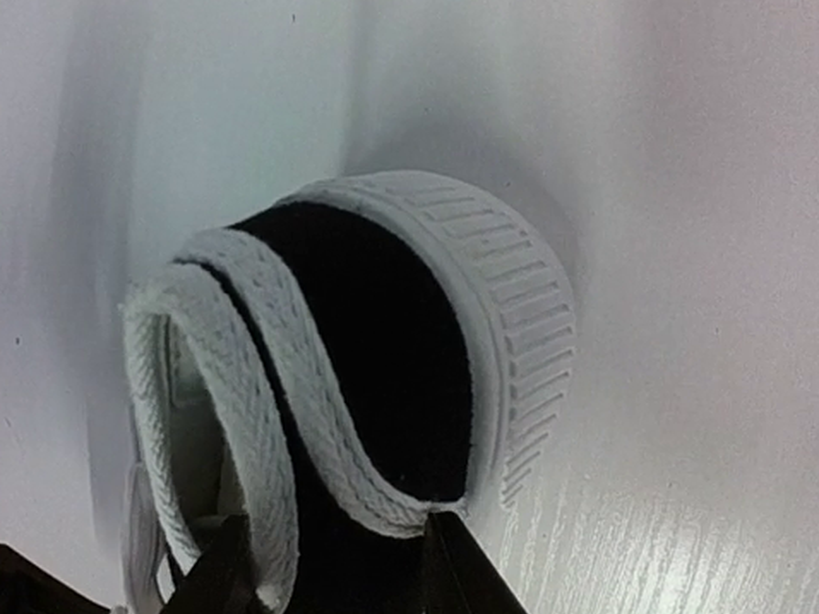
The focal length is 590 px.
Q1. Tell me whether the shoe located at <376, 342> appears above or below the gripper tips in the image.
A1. In the image, the shoe located at <376, 342> is above the gripper tips.

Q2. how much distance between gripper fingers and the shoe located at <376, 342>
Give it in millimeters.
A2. Close to 36 mm.

